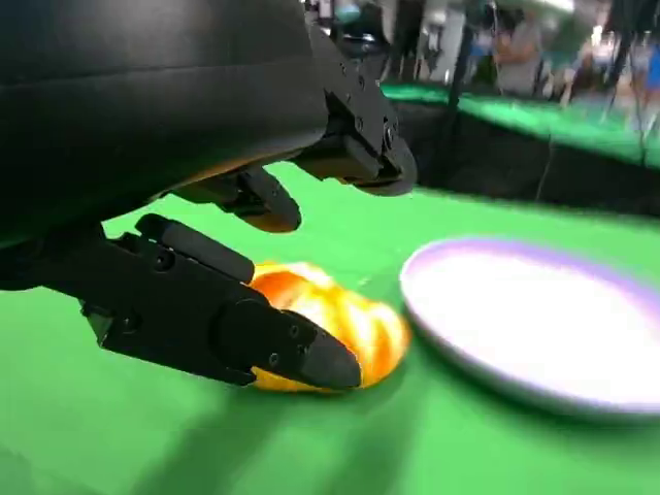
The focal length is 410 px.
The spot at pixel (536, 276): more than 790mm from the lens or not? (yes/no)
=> no
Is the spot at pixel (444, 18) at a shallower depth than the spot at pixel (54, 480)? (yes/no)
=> no
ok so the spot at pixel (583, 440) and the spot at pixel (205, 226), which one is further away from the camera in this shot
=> the spot at pixel (205, 226)
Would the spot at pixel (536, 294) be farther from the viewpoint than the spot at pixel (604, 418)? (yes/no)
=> yes
